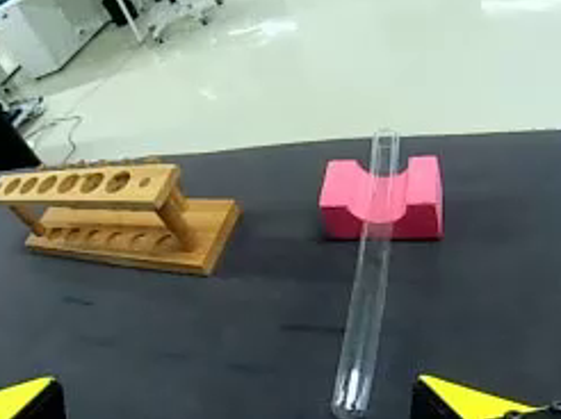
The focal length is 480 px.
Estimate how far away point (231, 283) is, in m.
0.350
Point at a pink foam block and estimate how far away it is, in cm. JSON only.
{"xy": [413, 215], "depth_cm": 30.1}
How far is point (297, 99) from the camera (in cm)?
199.0
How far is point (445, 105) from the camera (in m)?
1.635
